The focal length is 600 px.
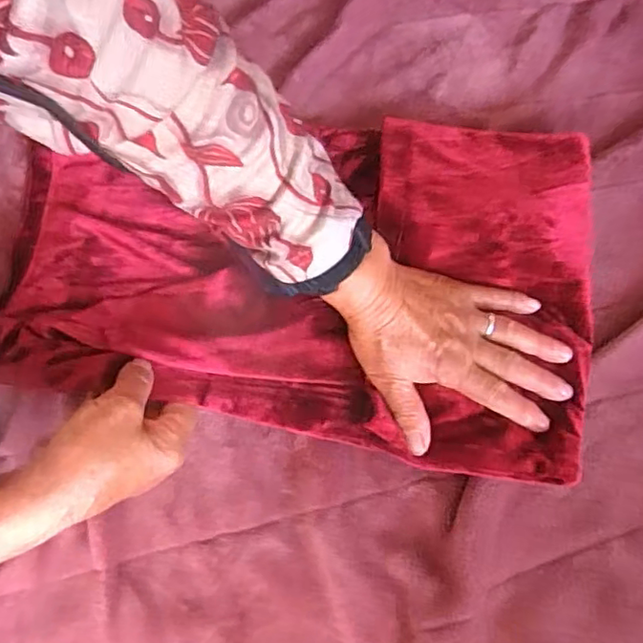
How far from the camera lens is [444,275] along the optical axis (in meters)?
0.46

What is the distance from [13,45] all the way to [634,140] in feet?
1.57

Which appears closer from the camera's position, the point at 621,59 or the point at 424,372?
the point at 424,372

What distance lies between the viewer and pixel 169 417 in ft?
1.27

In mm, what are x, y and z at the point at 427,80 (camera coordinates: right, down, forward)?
(91, -207, 512)

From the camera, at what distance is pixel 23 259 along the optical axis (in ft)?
1.51

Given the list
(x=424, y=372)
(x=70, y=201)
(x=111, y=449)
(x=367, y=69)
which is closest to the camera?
(x=111, y=449)

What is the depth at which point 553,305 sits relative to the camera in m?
0.46

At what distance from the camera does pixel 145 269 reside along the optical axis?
0.46 metres

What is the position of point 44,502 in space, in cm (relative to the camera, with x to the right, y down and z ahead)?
(-15.0, 9.7, 32.0)

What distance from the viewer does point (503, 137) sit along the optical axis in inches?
19.02

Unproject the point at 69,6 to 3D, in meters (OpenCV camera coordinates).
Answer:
(-0.093, -0.117, 0.219)

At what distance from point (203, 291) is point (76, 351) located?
98 mm

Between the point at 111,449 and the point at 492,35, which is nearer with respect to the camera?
the point at 111,449

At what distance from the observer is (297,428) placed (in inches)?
16.49

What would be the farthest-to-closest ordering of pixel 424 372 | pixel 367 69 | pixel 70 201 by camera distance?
pixel 367 69, pixel 70 201, pixel 424 372

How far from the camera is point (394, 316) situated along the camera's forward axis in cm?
41.1

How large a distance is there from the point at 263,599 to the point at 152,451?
138mm

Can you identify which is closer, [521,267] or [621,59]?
[521,267]

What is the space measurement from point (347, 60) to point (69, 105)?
32.3cm

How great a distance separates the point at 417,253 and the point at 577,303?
12.6 centimetres

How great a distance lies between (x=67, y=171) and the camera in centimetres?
47.9

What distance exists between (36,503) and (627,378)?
410mm
